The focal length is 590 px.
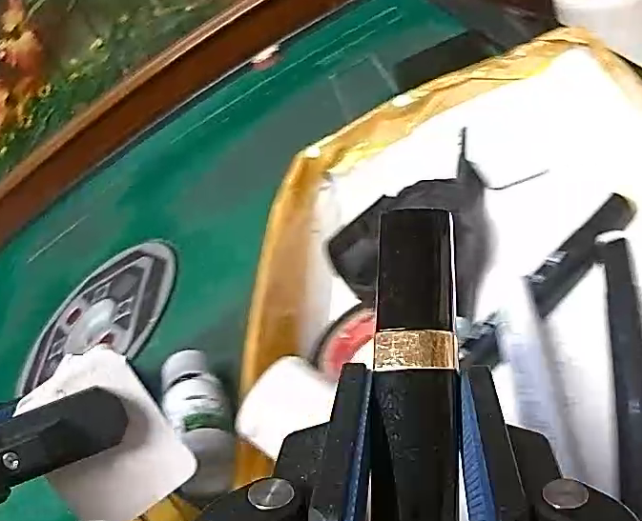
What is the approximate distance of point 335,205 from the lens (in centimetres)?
35.2

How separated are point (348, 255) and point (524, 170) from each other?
0.10m

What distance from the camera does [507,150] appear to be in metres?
0.28

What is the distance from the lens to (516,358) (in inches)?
8.19

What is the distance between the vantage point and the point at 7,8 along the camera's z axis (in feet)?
4.18

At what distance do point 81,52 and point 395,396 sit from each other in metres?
1.54

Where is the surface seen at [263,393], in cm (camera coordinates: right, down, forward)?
(-2.2, 5.0, 21.8)

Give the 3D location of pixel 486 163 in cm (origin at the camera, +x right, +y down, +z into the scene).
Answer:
(8.2, -4.9, 28.2)

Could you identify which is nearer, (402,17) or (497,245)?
(497,245)

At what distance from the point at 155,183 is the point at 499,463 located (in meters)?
0.59

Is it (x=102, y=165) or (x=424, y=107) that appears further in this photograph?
(x=102, y=165)

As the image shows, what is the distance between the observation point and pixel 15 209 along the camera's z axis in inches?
58.62

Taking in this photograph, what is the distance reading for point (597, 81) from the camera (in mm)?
276

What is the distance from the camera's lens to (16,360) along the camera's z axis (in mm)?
514

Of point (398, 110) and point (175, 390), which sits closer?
point (175, 390)

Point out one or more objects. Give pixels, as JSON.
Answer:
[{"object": "gold band", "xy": [415, 354]}]

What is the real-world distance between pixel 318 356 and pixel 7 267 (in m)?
0.67

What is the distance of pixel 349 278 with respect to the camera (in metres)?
0.25
